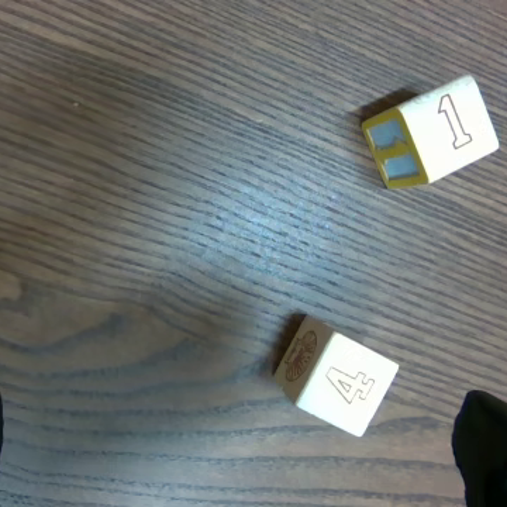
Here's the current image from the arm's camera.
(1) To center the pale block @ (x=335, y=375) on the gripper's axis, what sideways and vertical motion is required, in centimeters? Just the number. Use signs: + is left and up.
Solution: [-4.5, -3.8]
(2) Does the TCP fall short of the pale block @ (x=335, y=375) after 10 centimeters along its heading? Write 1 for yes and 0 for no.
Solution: 0
